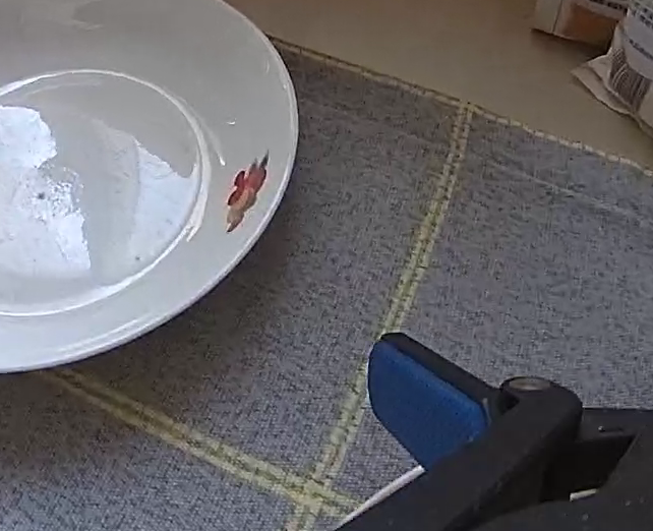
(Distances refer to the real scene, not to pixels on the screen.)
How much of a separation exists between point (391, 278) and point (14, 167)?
142 mm

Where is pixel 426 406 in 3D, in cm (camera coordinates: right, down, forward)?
(1.6, 2.2, 11.7)

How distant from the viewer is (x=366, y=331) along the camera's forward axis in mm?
237

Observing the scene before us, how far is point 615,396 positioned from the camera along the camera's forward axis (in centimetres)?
22.7

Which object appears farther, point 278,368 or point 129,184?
point 129,184

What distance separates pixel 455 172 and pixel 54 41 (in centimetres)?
16.8

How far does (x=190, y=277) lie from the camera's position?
0.22m

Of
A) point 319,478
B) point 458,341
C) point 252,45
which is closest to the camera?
point 319,478

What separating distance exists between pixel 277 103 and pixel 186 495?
129 mm

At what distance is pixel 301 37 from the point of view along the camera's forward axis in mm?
310

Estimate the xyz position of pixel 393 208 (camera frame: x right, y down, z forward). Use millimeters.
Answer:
(24, -20, 265)

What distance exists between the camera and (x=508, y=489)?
79 millimetres

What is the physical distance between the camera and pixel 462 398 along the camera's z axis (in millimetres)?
109

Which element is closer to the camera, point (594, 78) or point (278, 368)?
point (278, 368)

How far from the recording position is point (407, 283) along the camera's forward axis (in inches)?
9.78

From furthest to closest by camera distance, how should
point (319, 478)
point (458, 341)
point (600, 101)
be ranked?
point (600, 101), point (458, 341), point (319, 478)

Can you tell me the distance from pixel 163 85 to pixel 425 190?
0.351 ft

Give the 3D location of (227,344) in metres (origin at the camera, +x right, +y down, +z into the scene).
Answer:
(-0.030, 0.025, 0.233)

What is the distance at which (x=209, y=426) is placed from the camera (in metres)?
0.22

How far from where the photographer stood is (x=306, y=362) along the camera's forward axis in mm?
231

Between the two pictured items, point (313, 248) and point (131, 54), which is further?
point (131, 54)

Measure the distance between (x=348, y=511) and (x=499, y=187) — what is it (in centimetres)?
12.8

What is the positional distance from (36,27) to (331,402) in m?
0.19
